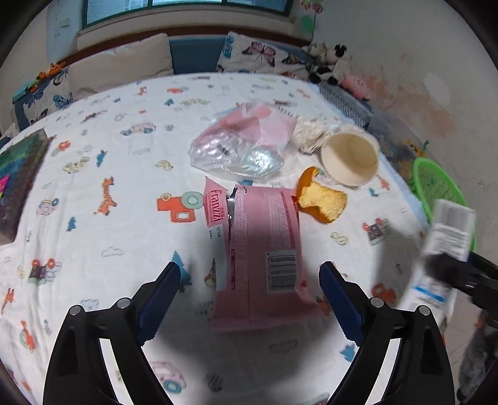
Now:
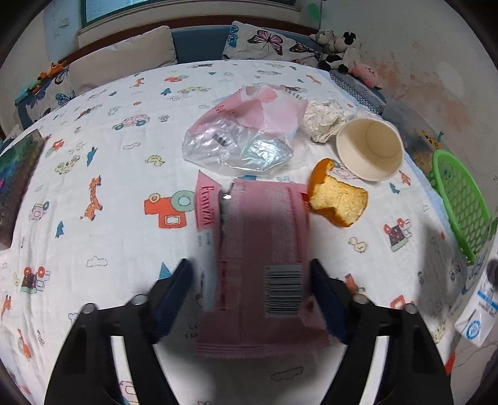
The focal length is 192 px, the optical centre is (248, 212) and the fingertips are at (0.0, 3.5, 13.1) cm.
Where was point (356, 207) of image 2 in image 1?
[336, 206]
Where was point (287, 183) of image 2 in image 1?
[279, 188]
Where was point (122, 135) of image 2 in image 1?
[131, 141]
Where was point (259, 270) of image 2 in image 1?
[262, 255]
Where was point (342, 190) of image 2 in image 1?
[325, 193]
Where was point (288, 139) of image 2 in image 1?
[279, 150]
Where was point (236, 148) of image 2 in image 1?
[237, 157]
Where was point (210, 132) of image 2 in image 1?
[215, 143]
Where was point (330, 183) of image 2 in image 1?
[314, 187]
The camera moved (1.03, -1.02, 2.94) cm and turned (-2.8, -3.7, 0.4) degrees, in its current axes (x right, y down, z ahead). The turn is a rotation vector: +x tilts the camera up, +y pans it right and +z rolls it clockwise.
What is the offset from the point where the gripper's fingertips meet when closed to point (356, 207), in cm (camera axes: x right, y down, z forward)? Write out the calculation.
In image 1: (336, 206)
Lens distortion: noticeable, but triangulation still works here
Without the rotation = (336, 206) rotated by (2.8, 3.7, -0.4) degrees = (352, 196)
Parallax in y = 196 - 207 = -11 px
Pixels from centre = 196 - 212 = -16 px
Depth = (focal length × move down - pixels from centre × move ahead) / parallax = (192 × (-1.02) - (-16) × 2.94) / (-11) = (-195.84 - (-47.04)) / (-11) = -148.8 / (-11) = 13.5 cm
Right of the camera ≈ 8.6 cm
Down from the camera ≈ -0.4 cm
Offset = (right, down, depth) - fingertips = (8.6, -0.4, 13.5) - (0.0, 3.5, 13.1) = (8.6, -3.9, 0.4) cm
Would the fingertips close on that exact spot? no
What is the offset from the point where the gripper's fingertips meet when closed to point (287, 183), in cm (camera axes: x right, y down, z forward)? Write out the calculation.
In image 1: (279, 188)
Lens distortion: small
Without the rotation = (279, 188) rotated by (2.8, 3.7, -0.4) degrees = (292, 178)
Parallax in x = 292 - 287 = 5 px, too small to triangulate
Depth ≈ 14.5 cm
Right of the camera = (x - centre x) × depth / focal length = (287 - 248) × 14.5 / 192 = 2.9 cm
Down from the camera = (y - centre y) × depth / focal length = (183 - 212) × 14.5 / 192 = -2.2 cm
Offset = (right, down, depth) - fingertips = (2.9, -2.2, 14.5) - (0.0, 3.5, 13.1) = (2.9, -5.7, 1.4) cm
Would the fingertips close on that exact spot? no
